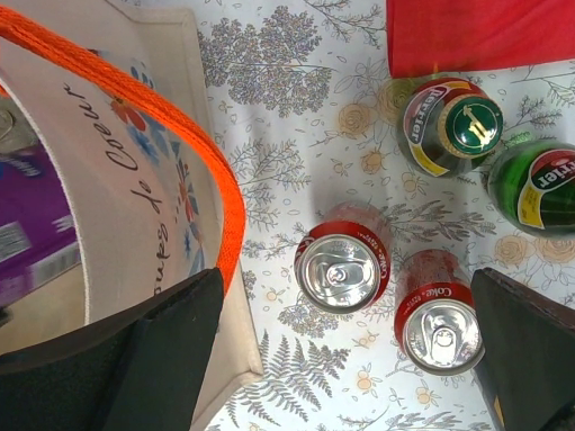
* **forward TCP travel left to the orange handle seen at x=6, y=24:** 7 cm.
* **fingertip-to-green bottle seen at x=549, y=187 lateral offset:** Right by 11 cm.
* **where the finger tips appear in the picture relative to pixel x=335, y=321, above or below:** Above.
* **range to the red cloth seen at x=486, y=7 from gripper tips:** 29 cm.
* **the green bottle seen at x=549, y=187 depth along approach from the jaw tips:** 9 cm.
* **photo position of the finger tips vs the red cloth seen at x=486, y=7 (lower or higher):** Lower.
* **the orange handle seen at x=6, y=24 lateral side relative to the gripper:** Left.
